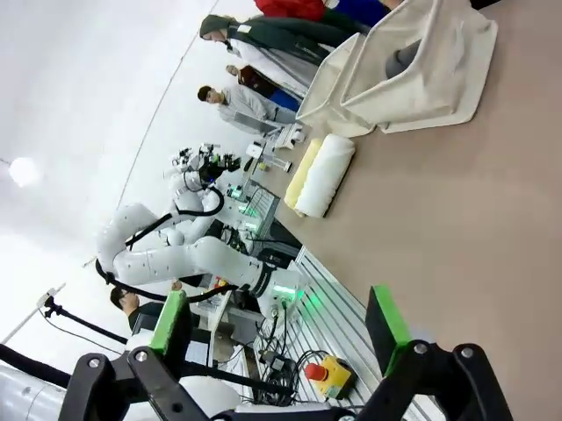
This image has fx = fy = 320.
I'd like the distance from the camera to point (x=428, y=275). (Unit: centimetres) 38 centimetres
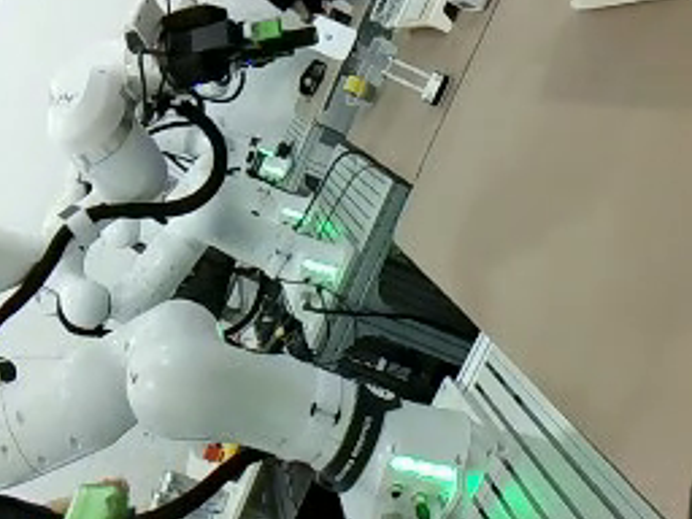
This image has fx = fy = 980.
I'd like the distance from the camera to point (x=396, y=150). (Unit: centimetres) 232 centimetres
